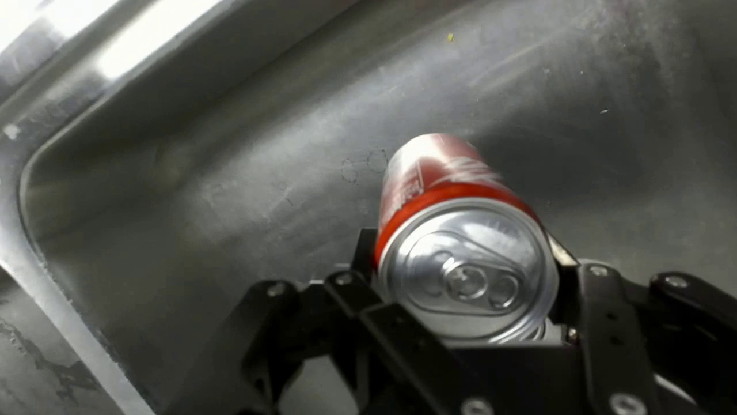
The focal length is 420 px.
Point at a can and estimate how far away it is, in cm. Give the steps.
Location: (467, 270)
Opposite edges: (378, 229), (550, 250)
Span in pixels = sqrt((550 - 378)^2 + (250 - 229)^2) = 173 px
Physical span: about 5.5 cm
Depth = focal length * physical span / span in pixels = 420 * 5.5 / 173 = 13.4 cm
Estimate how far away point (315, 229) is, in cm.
31.9
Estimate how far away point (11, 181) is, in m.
0.202
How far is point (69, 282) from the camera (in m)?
0.220
